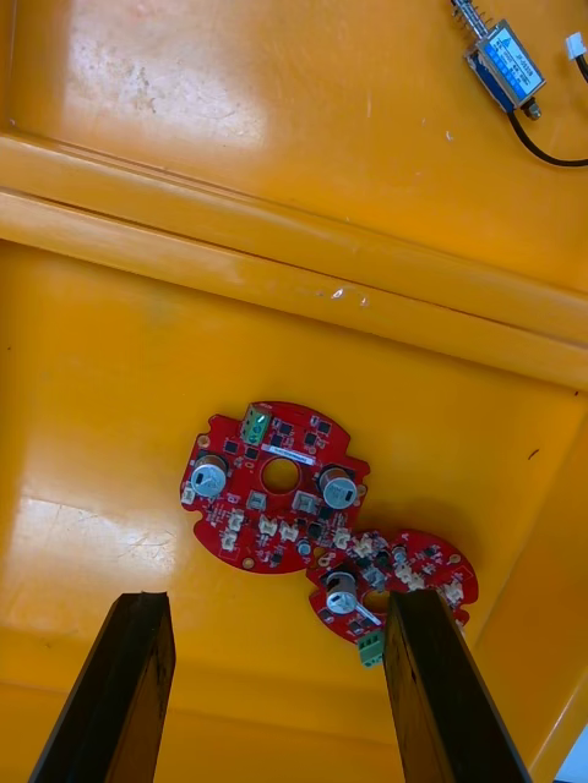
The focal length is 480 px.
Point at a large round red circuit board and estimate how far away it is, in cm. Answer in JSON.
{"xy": [248, 523], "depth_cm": 24.6}
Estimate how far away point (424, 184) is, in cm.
21.2
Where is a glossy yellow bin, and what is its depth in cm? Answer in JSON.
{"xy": [165, 218], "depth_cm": 15.4}
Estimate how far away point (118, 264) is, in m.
0.158
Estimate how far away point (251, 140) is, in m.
0.205
